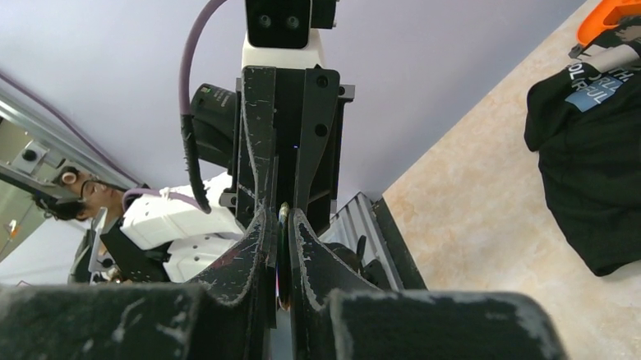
gripper tip distance to the garment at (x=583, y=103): 43 cm
